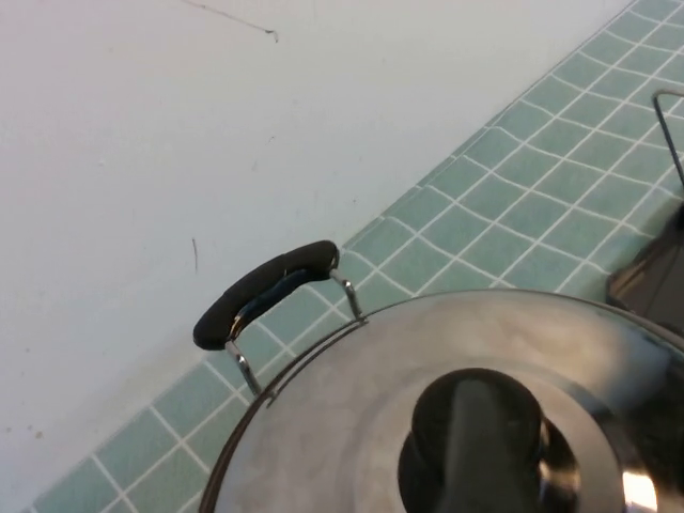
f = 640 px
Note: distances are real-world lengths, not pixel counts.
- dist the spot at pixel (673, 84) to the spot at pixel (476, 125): 8.5 inches.
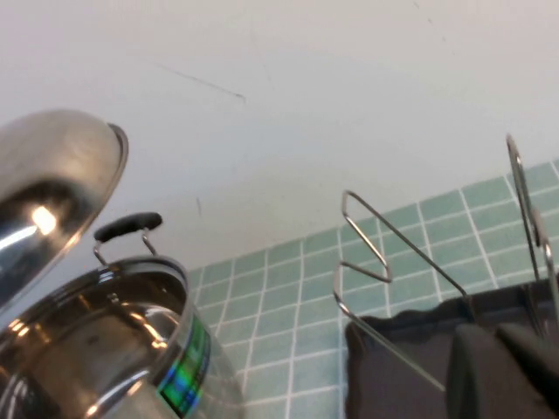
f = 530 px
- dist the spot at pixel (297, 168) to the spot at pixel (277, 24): 6.3 inches.
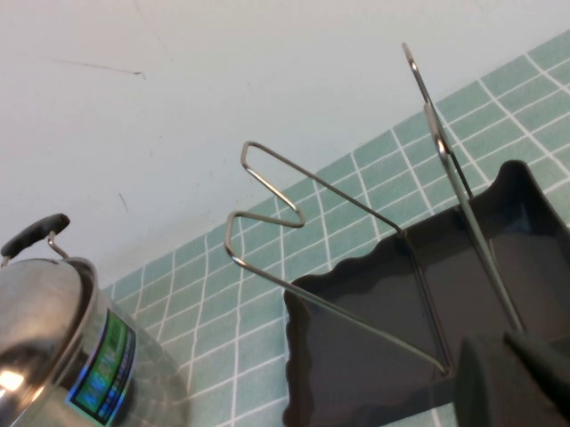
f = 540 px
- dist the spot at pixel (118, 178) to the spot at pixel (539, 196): 16.6 inches.
